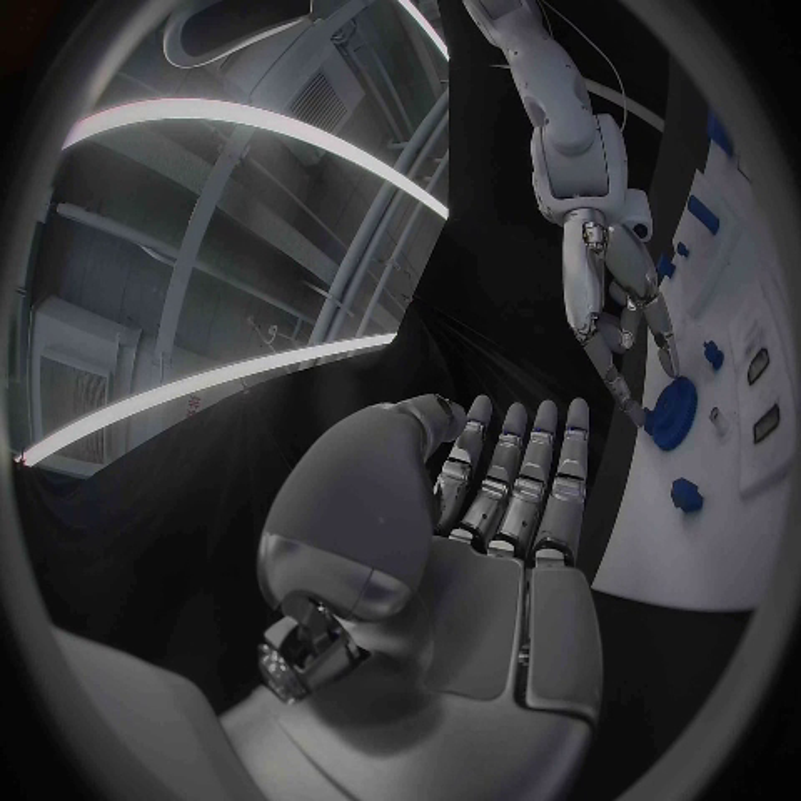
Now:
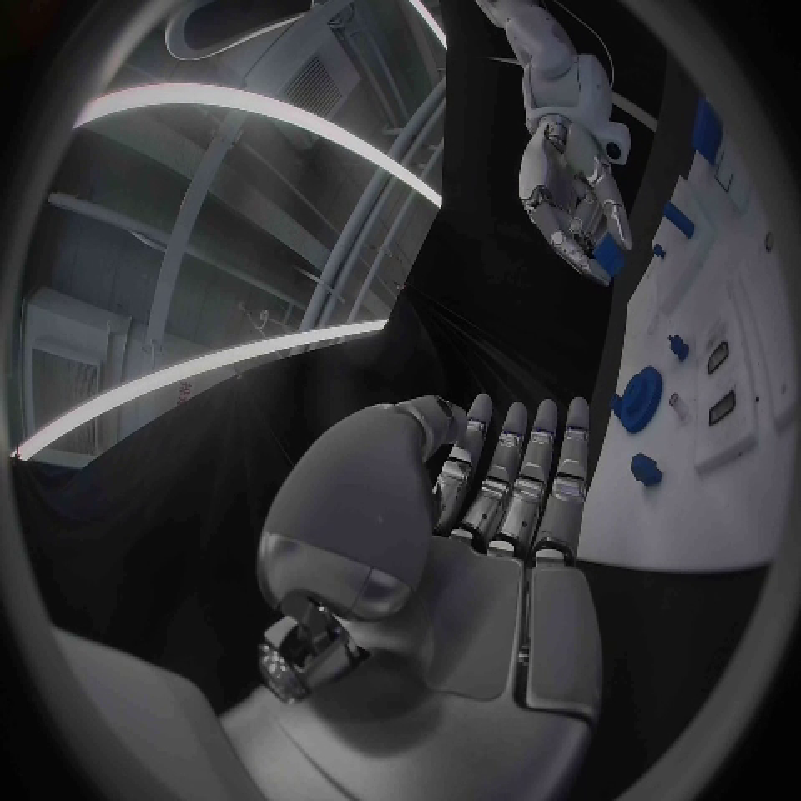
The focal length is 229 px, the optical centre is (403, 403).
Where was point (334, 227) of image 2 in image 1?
[342, 242]
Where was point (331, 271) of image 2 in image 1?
[339, 285]
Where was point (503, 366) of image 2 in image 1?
[514, 377]
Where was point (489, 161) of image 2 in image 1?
[495, 170]
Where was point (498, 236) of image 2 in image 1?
[505, 245]
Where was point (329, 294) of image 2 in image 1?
[338, 308]
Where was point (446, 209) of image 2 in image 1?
[452, 221]
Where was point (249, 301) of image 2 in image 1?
[258, 315]
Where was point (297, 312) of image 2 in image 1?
[306, 327]
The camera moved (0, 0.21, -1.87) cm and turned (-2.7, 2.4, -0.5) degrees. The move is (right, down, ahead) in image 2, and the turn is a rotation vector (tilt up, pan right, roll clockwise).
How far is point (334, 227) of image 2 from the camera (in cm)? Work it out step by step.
In image 1: (342, 242)
Lens distortion: too large to triangulate
Estimated depth ≈ 232.7 cm
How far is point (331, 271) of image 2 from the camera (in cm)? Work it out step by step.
In image 1: (339, 285)
Lens distortion: too large to triangulate
Estimated depth ≈ 233.5 cm
